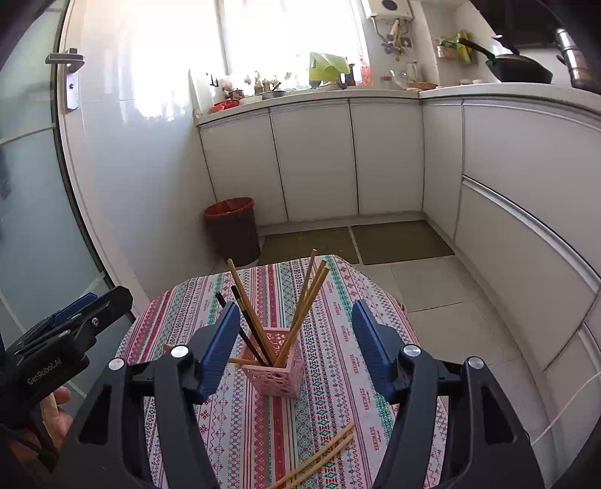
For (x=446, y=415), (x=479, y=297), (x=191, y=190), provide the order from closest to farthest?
(x=446, y=415), (x=479, y=297), (x=191, y=190)

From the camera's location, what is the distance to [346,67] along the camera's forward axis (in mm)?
1109

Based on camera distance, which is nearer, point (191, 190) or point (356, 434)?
point (356, 434)

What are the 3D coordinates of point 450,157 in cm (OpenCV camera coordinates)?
(68.0, -39.9, 79.8)

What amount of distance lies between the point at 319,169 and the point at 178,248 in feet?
2.589

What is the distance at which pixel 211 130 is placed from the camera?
3.493 feet

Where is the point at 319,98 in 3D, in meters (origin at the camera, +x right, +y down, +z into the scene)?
(0.114, -0.732, 0.957)

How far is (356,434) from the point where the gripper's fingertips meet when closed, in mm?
271

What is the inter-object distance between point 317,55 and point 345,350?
1.506 m

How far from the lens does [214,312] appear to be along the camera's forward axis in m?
0.516

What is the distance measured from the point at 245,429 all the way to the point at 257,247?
991 mm

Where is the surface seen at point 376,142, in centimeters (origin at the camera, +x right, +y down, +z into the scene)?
(41.4, -54.5, 105.8)

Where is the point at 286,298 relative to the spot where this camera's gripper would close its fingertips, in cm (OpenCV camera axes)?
(-2.4, 7.9, 39.8)

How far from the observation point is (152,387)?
5.9 cm

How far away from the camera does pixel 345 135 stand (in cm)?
105.4

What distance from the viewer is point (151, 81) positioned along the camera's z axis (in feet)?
1.990

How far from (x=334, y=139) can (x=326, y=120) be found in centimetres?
10.4

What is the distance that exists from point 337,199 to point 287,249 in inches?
15.23

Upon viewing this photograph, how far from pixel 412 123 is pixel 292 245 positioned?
94.4 centimetres

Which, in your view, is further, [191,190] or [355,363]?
[191,190]

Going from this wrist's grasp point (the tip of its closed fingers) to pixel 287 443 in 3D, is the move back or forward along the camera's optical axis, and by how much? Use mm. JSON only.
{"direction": "forward", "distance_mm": 118}

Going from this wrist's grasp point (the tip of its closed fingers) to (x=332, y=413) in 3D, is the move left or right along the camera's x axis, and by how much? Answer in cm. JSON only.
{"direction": "right", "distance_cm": 5.4}

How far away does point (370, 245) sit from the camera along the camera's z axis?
45.62 inches

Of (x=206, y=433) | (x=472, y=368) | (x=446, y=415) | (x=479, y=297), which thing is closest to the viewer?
(x=472, y=368)

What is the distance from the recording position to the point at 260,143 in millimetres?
1099

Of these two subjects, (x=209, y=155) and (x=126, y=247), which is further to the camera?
(x=209, y=155)

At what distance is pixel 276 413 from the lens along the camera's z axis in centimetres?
29.4
